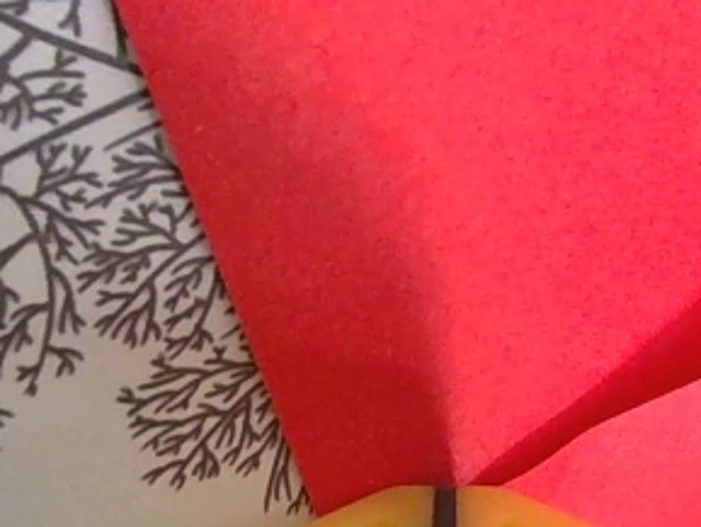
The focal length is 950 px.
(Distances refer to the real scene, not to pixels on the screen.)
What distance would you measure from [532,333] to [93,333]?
4.2cm

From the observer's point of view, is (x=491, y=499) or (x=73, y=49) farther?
(x=491, y=499)

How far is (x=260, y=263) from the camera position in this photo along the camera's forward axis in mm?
79

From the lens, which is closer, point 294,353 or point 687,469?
point 294,353

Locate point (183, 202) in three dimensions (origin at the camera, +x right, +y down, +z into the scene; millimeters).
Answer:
(-13, -5, 74)

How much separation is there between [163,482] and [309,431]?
0.043 ft

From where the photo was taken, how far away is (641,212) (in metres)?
0.095

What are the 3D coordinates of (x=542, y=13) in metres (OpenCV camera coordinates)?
(0.017, -0.022, 0.083)

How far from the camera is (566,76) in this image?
8.6cm

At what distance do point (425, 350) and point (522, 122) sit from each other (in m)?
0.023

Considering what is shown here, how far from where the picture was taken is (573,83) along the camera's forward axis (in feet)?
0.284

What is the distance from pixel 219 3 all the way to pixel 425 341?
0.036 m

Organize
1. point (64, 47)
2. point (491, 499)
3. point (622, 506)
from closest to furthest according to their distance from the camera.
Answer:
1. point (64, 47)
2. point (491, 499)
3. point (622, 506)

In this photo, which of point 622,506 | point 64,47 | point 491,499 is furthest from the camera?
point 622,506

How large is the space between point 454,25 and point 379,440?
0.039m

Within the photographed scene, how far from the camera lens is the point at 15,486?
7.6 cm

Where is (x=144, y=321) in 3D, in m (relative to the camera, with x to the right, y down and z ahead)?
(-0.016, 0.004, 0.076)

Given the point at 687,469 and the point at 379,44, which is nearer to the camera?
the point at 379,44

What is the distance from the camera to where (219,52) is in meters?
0.071

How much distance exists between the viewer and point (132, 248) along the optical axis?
7.4 cm

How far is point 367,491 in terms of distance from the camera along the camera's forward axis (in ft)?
0.300

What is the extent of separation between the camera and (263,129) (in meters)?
0.075
